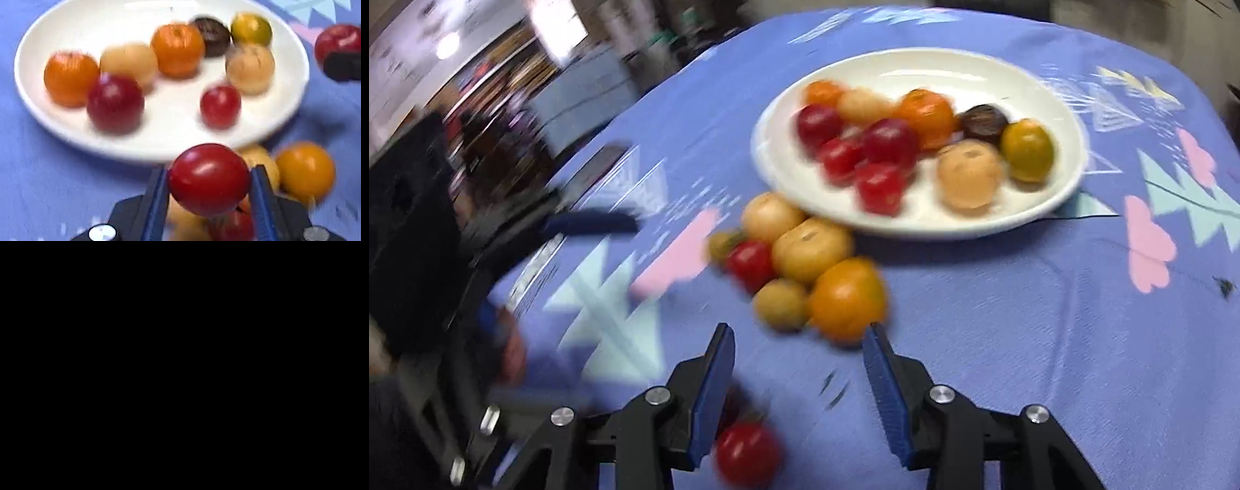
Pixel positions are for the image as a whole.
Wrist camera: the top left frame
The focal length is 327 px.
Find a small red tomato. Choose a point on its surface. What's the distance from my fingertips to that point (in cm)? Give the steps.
Where the fingertips would meet: pixel (207, 174), depth ≈ 13.1 cm
Small red tomato: pixel (210, 186), depth ≈ 11.0 cm
Forward = object depth - fingertip depth = 11.0 - 13.1 = -2.1 cm
Right of the fingertips ≈ 0.1 cm
Down from the fingertips ≈ -0.1 cm
Distance = sqrt(forward^2 + right^2 + down^2) = sqrt((-2.1)^2 + 0.1^2 + (-0.1)^2) = 2.1 cm
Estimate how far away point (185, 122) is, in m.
0.246
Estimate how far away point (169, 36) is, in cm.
26.2
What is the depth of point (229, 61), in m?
0.261
